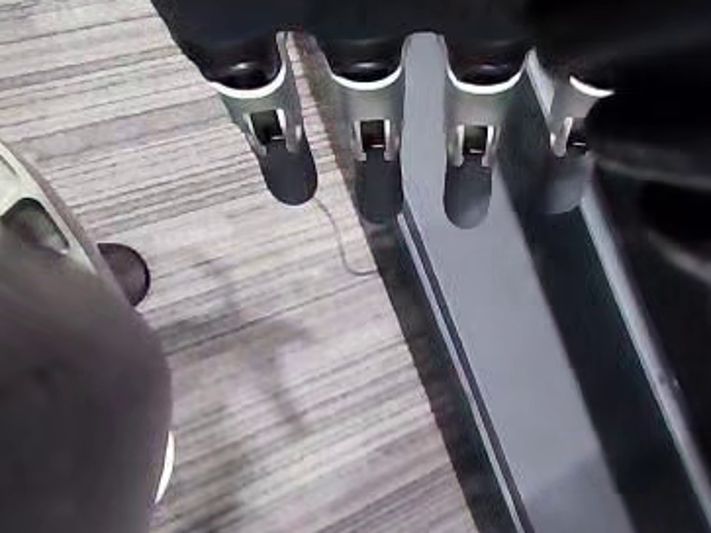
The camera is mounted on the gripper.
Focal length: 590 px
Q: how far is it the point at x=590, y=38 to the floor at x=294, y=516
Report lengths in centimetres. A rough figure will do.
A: About 58cm.
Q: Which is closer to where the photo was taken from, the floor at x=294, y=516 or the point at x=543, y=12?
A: The point at x=543, y=12.
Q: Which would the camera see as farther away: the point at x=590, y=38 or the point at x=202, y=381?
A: The point at x=202, y=381.
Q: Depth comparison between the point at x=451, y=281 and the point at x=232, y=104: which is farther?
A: The point at x=451, y=281.
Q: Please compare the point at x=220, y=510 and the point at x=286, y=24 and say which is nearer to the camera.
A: The point at x=286, y=24.
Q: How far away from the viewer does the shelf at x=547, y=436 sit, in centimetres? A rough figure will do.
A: About 50cm.
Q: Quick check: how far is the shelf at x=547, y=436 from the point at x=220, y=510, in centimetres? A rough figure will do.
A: About 31cm.
